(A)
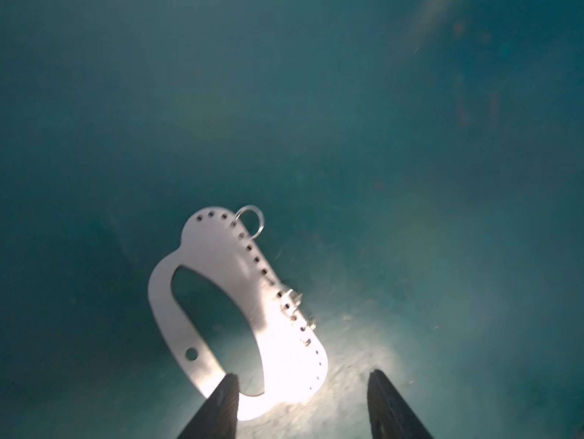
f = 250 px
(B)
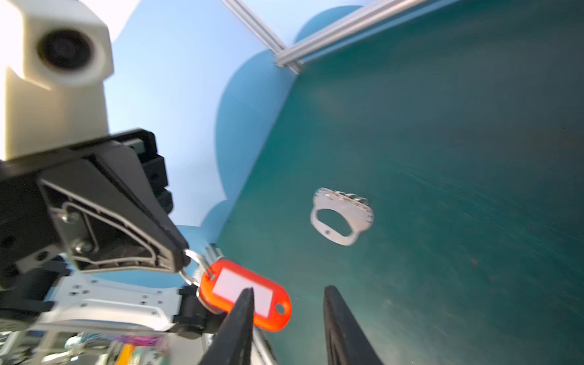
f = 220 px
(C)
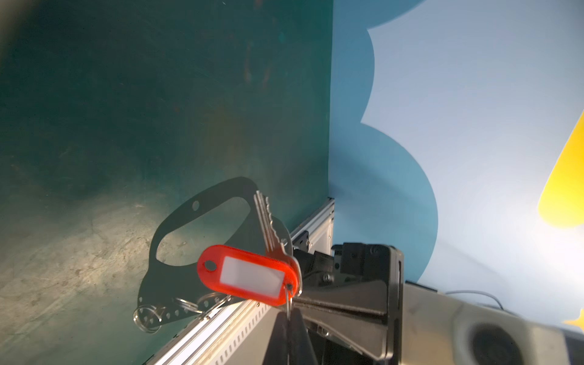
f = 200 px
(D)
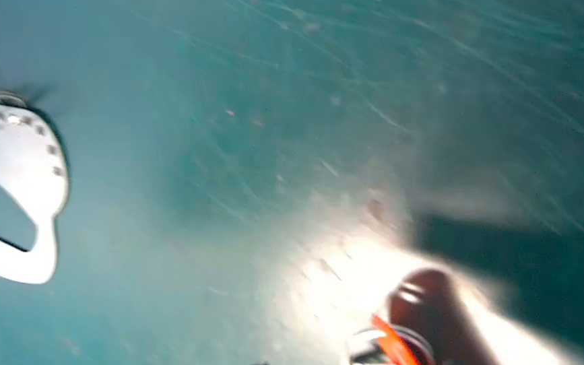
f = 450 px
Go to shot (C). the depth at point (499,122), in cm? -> Point (499,122) sits about 45.6 cm away.
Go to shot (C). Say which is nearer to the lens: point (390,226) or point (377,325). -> That's point (377,325).
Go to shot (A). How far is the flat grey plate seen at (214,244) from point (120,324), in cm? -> That's roughly 7.4 cm.
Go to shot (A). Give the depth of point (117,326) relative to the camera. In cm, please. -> Depth: 15.7 cm.
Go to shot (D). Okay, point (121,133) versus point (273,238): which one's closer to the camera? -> Point (273,238), I think.
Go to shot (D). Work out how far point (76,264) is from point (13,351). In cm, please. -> It's about 9.0 cm.
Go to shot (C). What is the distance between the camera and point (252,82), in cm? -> About 33.4 cm.
